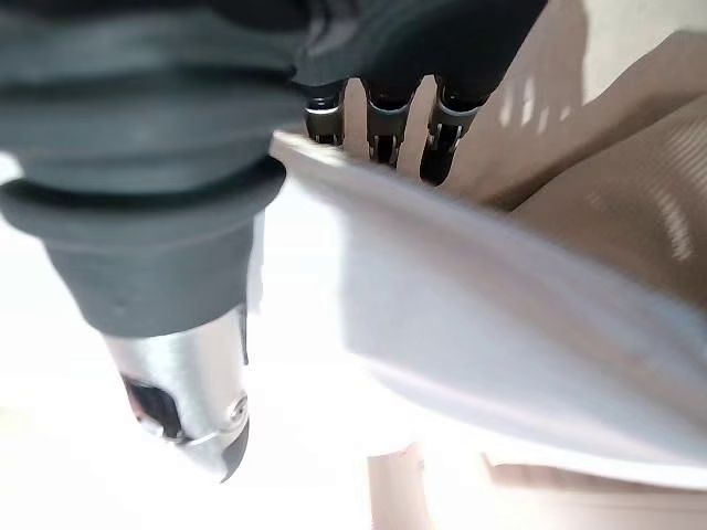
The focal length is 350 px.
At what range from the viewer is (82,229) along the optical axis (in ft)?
0.20

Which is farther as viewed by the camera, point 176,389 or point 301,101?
point 176,389

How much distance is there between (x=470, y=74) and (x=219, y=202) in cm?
7.0

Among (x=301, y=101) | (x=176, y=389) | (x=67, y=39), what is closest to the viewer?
(x=67, y=39)

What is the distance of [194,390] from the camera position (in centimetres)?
9.7

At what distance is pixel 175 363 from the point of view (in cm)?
9.0

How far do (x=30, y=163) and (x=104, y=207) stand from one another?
0.039 feet

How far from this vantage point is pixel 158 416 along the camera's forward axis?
3.99 inches

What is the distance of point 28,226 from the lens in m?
0.06

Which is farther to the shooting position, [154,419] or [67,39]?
[154,419]

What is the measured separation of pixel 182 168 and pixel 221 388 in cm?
6.7

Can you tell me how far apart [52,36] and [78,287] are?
0.05m

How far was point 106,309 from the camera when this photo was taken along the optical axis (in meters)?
0.08

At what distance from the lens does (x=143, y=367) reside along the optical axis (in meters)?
0.09

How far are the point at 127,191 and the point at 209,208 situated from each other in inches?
0.53

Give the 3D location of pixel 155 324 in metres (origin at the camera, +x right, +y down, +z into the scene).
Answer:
(-0.042, 0.010, 0.081)

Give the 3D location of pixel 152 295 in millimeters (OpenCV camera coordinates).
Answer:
(-40, 3, 75)

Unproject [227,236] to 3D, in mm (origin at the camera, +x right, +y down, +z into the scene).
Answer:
(-24, -10, 75)

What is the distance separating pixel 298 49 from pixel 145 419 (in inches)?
4.10

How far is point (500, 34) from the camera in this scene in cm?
7.5

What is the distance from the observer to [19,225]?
60 millimetres

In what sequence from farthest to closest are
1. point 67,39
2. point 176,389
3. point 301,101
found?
point 176,389, point 301,101, point 67,39

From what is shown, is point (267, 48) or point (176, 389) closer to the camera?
point (267, 48)
